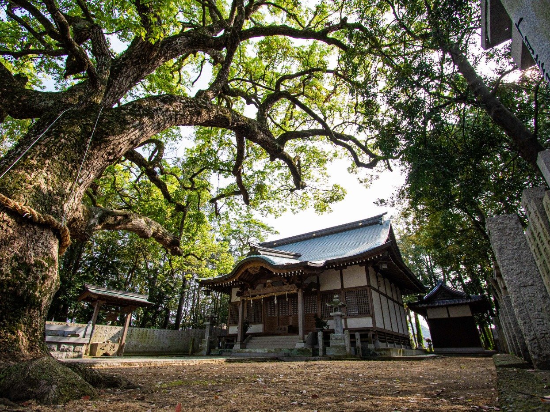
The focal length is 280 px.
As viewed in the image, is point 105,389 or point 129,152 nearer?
point 105,389

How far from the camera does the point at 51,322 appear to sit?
9846 millimetres

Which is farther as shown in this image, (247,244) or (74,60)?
(247,244)

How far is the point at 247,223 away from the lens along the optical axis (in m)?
27.0

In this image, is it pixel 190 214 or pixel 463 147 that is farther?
pixel 190 214

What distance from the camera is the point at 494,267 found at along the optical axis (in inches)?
300

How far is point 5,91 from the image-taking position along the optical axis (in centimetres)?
385

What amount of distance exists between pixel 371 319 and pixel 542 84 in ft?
29.3

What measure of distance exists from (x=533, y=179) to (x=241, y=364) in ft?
28.9

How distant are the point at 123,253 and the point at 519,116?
22.3 meters

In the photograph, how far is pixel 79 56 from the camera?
4.11m

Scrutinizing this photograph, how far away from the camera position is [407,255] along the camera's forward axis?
29.1 m

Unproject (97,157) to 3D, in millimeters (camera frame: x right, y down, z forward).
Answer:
(-2196, -601, 3529)

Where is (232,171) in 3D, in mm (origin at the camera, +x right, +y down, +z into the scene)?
(-1423, -1158, 9494)

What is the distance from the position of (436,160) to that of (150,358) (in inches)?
401

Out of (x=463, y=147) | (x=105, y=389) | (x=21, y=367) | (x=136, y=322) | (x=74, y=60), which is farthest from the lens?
(x=136, y=322)

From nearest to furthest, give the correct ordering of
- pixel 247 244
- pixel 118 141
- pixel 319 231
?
pixel 118 141 < pixel 319 231 < pixel 247 244

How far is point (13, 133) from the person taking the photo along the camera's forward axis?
10.5 metres

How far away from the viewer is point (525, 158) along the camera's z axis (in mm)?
4752

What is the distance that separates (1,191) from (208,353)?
41.8ft

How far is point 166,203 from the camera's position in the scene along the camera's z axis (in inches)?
424

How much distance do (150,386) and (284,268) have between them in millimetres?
8766

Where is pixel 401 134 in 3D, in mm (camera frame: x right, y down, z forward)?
(2607, -1479, 5727)
